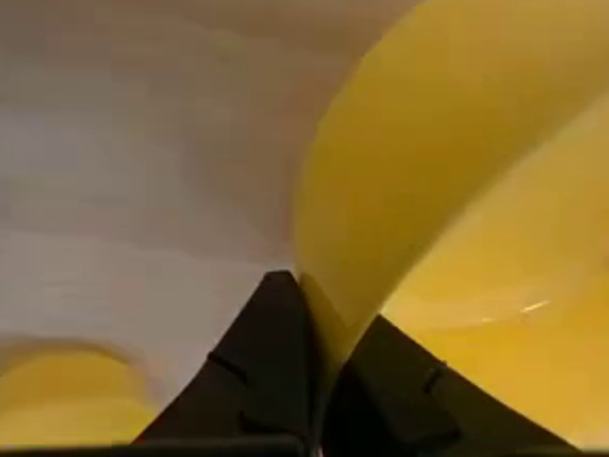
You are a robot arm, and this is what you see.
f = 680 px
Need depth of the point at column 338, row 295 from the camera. About 8.5 centimetres.
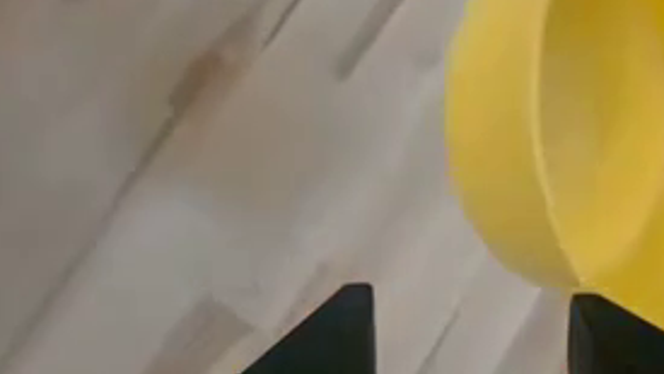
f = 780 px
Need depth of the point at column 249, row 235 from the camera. About 43.1 centimetres.
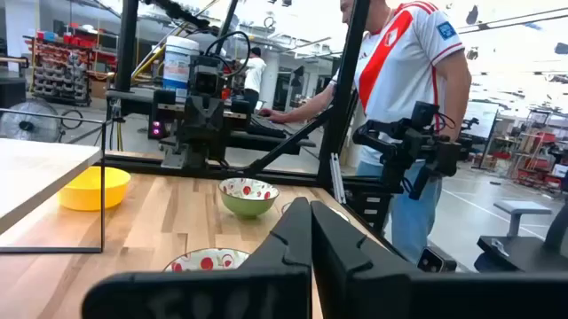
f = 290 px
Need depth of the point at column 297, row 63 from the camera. About 420.8 centimetres.
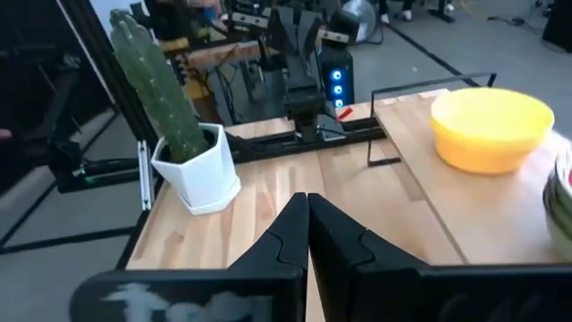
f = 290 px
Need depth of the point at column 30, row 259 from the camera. About 174.0 centimetres.
